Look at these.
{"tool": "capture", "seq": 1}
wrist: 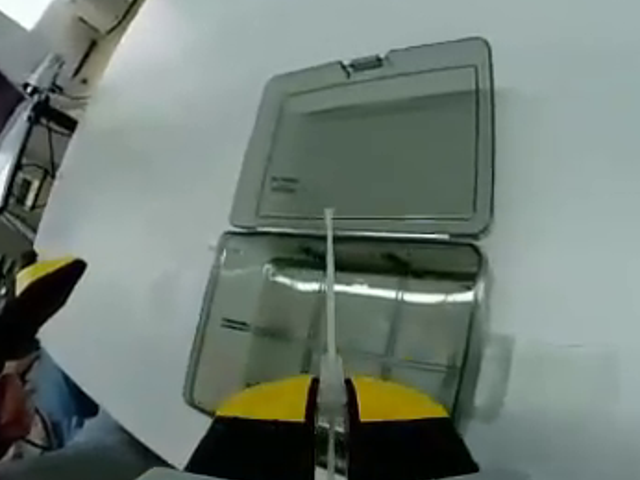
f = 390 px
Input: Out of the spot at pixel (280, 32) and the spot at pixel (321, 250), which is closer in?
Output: The spot at pixel (321, 250).
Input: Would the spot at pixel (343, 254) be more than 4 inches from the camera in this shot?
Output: Yep.
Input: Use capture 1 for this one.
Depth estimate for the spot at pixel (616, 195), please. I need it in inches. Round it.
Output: Approx. 7 inches.
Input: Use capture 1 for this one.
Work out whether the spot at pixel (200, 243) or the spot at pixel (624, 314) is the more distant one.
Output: The spot at pixel (200, 243).
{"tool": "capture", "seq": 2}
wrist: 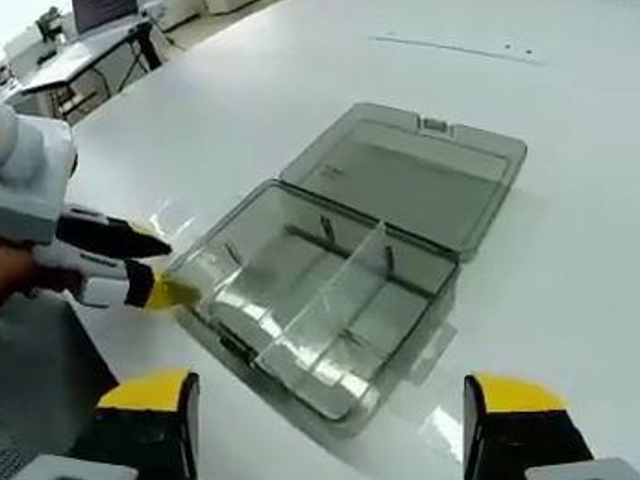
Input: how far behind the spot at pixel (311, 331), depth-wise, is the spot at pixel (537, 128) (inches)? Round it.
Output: Approx. 5 inches.
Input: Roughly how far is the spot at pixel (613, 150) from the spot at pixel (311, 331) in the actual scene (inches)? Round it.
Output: Approx. 13 inches.
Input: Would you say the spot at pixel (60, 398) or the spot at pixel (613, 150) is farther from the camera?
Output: The spot at pixel (613, 150).
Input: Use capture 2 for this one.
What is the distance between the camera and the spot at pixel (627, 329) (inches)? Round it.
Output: Approx. 7 inches.
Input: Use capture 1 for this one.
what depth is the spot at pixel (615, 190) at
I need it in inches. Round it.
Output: Approx. 7 inches.
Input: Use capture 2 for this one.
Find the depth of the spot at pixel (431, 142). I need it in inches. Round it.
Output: Approx. 12 inches.
